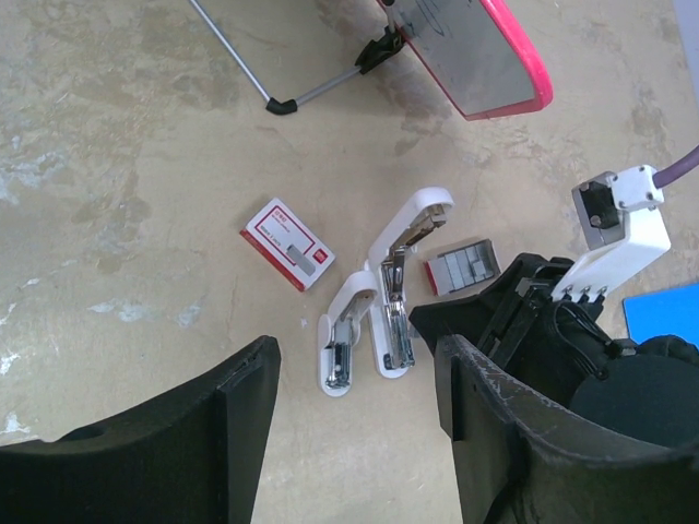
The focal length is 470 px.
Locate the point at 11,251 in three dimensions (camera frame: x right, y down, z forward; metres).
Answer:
(-0.214, -0.007, 0.315)

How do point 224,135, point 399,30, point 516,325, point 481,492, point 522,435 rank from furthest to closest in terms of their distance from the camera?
point 399,30 → point 224,135 → point 516,325 → point 481,492 → point 522,435

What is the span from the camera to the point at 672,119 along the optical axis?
656 millimetres

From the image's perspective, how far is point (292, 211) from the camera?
1.296 ft

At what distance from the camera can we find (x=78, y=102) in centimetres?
34.4

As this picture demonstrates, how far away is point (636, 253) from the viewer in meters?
0.23

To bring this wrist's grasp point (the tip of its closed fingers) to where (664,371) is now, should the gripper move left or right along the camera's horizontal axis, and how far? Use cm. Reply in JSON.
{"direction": "right", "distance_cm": 11.4}

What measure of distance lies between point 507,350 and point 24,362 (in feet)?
0.97

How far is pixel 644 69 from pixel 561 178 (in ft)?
0.91

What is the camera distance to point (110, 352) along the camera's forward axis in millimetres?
328

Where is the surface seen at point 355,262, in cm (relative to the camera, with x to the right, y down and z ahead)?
(0.6, 0.1, 41.1)

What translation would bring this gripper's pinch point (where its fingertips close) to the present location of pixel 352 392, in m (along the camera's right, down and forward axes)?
(-0.002, 0.083, 0.244)

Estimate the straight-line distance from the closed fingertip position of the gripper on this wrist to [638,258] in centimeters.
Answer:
17.9

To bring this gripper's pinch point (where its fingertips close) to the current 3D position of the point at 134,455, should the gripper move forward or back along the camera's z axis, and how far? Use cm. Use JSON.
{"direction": "back", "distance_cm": 8.4}

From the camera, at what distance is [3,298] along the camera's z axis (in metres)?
0.31

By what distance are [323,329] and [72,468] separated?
32.5 cm

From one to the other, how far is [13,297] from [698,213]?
80.6cm

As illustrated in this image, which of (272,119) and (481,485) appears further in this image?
(272,119)

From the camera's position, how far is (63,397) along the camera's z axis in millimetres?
314

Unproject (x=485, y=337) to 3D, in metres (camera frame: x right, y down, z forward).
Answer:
(0.082, 0.046, 0.276)

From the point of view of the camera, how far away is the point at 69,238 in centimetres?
32.9

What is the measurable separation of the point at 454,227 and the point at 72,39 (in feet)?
1.13

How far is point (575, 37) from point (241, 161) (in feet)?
1.58

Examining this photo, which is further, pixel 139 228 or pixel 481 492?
pixel 139 228

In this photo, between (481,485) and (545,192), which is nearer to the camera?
(481,485)

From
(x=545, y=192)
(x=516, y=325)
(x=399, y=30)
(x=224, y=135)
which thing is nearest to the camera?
(x=516, y=325)

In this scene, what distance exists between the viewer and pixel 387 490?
39.2 centimetres
